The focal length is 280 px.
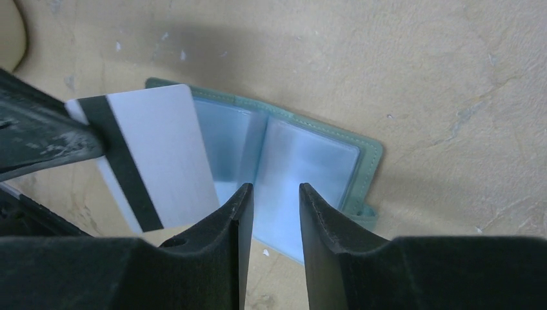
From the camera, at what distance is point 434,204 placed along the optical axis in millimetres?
160

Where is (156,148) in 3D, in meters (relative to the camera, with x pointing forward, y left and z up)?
(0.137, 0.060, 0.006)

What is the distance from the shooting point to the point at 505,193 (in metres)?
0.143

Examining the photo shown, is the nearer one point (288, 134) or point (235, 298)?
point (235, 298)

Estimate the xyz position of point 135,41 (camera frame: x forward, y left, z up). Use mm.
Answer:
(224, 116, 95)

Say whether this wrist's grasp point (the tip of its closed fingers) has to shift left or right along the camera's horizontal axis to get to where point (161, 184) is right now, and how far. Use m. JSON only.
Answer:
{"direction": "left", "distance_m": 0.061}

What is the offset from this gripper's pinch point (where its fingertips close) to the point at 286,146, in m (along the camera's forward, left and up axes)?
(0.032, -0.006, 0.024)

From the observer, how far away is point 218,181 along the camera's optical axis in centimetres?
20.2

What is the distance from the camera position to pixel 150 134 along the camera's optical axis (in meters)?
0.133

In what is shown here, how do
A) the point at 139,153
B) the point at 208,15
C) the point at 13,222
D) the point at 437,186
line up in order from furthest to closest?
the point at 13,222 → the point at 208,15 → the point at 437,186 → the point at 139,153

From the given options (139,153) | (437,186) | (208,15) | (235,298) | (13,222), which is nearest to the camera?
(235,298)

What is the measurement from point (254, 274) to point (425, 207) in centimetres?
14.6

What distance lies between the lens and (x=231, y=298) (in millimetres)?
77

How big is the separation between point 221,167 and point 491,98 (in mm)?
161

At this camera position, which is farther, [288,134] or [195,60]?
[195,60]

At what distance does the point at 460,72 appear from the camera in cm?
13.8

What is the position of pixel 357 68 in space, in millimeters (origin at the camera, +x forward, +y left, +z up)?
(159, -44, 52)

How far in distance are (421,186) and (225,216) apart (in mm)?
119

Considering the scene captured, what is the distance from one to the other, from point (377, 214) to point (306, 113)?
0.254ft

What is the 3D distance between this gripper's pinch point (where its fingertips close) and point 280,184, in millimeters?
43

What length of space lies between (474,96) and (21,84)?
21.0 cm

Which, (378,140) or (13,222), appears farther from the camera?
(13,222)

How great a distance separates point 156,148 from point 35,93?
0.179 feet

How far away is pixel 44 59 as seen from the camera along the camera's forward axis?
11.06 inches

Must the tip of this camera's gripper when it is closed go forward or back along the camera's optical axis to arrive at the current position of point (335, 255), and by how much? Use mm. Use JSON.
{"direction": "back", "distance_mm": 97}

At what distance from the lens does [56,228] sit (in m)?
0.351

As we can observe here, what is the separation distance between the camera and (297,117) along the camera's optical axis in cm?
17.9
